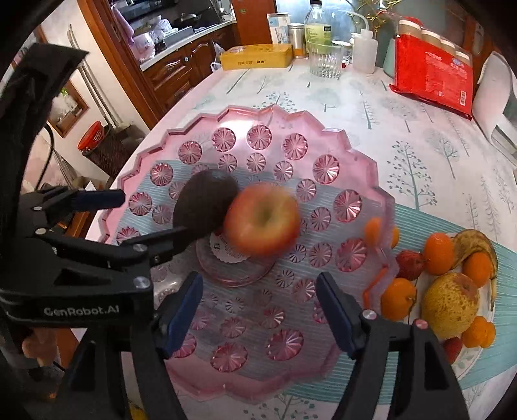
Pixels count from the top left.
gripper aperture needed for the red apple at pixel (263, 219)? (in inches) 2.4in
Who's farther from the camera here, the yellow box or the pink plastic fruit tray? the yellow box
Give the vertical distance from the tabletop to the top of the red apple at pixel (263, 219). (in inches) 2.6in
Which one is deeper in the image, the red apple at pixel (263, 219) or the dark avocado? the dark avocado
